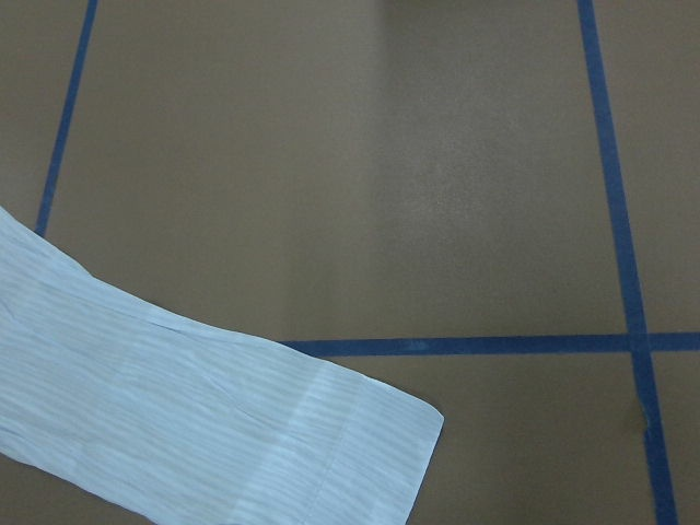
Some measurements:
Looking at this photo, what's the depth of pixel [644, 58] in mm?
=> About 325 mm
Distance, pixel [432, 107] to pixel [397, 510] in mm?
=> About 251 mm
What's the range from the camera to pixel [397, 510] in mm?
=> About 272 mm
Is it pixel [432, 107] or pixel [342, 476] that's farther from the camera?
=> Pixel [432, 107]
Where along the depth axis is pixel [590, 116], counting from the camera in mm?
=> About 320 mm
